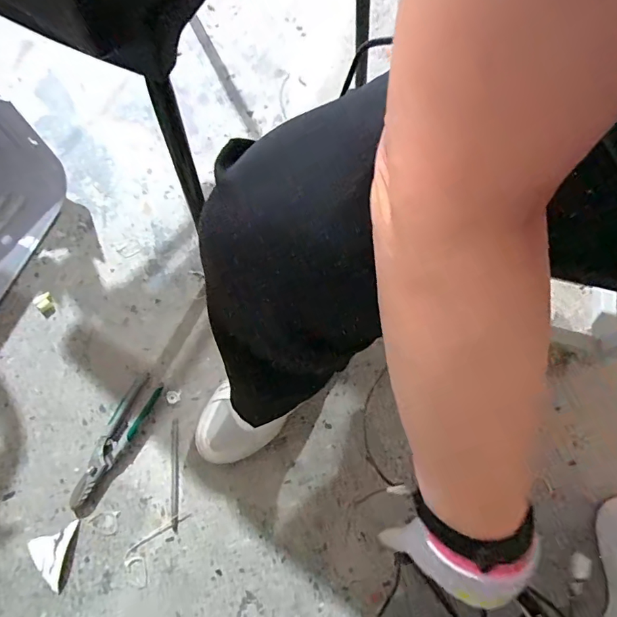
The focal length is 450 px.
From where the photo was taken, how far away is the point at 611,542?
23.67 inches

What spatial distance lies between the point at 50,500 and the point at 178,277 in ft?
1.187

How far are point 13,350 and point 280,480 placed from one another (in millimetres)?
437

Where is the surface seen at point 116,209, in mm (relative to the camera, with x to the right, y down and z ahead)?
(-328, -169, 772)

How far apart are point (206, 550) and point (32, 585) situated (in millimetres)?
220

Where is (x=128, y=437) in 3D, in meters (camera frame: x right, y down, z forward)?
(-0.252, 0.181, 0.636)

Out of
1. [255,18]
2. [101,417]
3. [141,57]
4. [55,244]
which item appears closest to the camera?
[141,57]

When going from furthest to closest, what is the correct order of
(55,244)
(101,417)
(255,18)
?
(255,18) → (55,244) → (101,417)

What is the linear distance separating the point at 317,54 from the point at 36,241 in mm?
655

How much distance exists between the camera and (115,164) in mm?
805

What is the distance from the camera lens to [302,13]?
981mm

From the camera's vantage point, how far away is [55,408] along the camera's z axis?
0.655 metres

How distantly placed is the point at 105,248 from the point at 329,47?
62.7 cm

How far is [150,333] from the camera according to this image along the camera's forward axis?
699mm

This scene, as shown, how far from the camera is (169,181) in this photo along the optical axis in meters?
0.806

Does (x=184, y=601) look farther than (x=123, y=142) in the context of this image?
No

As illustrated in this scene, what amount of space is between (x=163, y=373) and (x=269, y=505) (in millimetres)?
246

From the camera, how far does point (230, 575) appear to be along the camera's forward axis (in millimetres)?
596

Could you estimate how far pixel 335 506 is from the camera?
2.061 feet

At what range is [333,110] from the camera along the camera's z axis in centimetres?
26.9

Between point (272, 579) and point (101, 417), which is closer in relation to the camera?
point (272, 579)

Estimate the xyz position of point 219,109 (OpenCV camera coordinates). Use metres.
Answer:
(-0.171, -0.384, 0.873)
